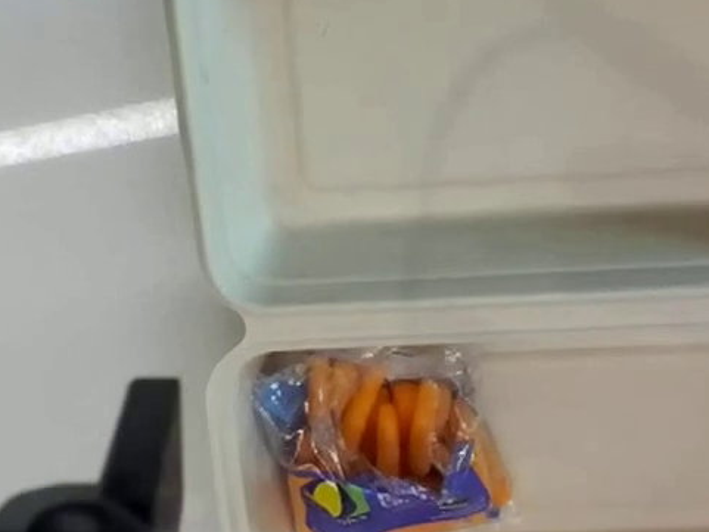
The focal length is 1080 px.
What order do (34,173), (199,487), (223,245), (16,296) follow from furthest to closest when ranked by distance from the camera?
(199,487) → (16,296) → (34,173) → (223,245)

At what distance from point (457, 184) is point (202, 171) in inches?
3.70

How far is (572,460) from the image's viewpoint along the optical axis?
0.45 meters

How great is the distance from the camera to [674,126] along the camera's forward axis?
1.241 feet

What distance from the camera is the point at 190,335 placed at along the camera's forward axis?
1.400ft

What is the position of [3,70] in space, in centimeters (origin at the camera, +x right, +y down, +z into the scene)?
(-12.4, -6.9, 37.6)

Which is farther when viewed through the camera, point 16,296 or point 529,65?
point 16,296

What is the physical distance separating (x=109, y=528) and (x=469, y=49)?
0.28m

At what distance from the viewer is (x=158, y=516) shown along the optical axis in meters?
0.12

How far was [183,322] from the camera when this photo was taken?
42.4 centimetres

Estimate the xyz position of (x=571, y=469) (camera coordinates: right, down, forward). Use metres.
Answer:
(0.089, 0.085, 0.456)

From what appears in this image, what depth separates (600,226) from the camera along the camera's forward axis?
0.39m

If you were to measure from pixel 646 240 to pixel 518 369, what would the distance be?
79 mm

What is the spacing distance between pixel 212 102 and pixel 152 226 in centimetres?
7.1

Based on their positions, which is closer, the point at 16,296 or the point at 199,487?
the point at 16,296

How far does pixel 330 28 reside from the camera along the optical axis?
36.6cm

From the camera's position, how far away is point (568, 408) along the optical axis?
0.44 meters

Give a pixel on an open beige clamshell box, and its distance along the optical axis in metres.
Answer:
[640,428], 0.446 metres
